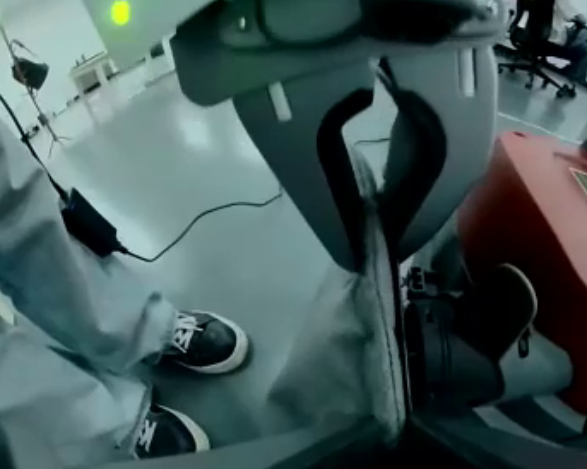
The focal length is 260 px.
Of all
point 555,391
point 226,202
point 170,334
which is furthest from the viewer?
point 226,202

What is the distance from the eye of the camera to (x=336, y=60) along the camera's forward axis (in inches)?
3.08

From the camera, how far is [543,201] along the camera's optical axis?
0.281 feet

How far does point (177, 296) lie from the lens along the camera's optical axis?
65.2 centimetres

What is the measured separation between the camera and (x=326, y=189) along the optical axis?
109mm

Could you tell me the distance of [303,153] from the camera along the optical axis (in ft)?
0.33

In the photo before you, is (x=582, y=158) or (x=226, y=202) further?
(x=226, y=202)

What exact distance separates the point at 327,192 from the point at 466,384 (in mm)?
110

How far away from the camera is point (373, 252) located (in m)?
0.12

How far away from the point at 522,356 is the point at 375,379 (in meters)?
0.07

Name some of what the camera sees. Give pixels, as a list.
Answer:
- grey bag (336, 346)

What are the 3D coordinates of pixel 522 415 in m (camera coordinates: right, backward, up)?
(0.132, -0.090, -0.111)

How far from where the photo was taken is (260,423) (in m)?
0.42

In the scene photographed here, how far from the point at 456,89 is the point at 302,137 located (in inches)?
2.24

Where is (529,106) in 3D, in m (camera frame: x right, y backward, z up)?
(1.446, -1.207, 0.967)

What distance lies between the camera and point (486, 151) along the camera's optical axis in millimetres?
82

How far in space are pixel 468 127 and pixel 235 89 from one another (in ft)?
0.27
